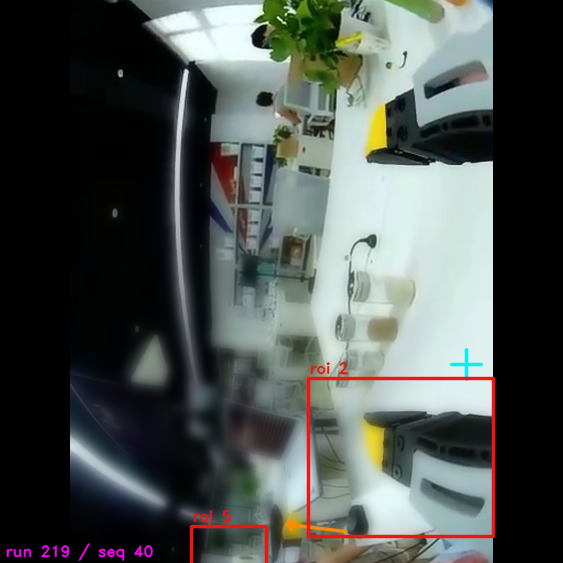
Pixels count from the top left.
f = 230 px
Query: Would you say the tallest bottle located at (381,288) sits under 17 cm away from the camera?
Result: no
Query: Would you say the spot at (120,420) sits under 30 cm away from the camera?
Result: no
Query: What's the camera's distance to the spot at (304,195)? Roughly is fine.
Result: 151 cm
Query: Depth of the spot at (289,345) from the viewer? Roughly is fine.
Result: 366 cm
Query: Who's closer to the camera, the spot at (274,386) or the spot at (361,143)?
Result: the spot at (361,143)
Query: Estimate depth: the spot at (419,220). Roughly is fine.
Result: 37 cm
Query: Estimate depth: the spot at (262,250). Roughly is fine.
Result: 534 cm
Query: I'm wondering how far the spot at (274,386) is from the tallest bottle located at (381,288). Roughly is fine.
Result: 258 cm
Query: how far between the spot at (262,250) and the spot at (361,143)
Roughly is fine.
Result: 476 cm
